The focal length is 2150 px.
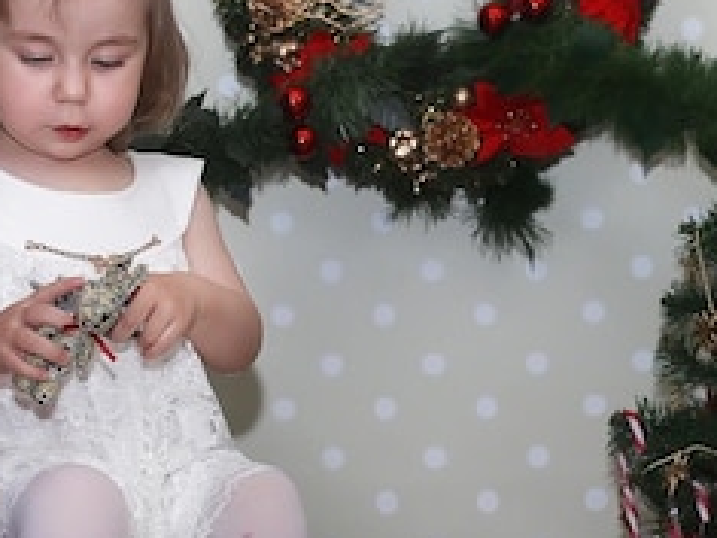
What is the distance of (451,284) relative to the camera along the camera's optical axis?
2.71 metres

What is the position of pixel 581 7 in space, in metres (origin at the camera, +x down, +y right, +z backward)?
(-0.31, 0.27, -2.58)

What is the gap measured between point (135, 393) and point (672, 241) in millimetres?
856

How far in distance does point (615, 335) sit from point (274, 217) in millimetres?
453

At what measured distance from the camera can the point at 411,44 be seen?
8.30 ft

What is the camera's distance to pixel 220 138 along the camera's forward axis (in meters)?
2.59

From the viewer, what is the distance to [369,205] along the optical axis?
2.72 metres

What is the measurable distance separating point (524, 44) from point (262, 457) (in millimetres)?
639

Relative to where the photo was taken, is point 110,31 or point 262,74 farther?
point 262,74

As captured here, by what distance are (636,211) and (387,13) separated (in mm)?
397

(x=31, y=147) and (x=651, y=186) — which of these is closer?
(x=31, y=147)

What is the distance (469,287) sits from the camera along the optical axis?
271cm

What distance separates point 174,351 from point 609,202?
76 cm

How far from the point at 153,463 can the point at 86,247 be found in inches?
9.4

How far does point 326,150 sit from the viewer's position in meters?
2.58

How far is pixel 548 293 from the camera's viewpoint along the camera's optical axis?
2.70 m

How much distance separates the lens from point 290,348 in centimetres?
272

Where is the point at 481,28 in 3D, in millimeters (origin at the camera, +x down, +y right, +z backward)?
(-276, 142, -2500)

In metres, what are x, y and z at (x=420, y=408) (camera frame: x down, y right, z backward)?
(0.18, 0.08, -2.71)

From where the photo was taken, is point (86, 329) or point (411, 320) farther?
point (411, 320)

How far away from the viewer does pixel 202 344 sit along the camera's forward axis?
216cm
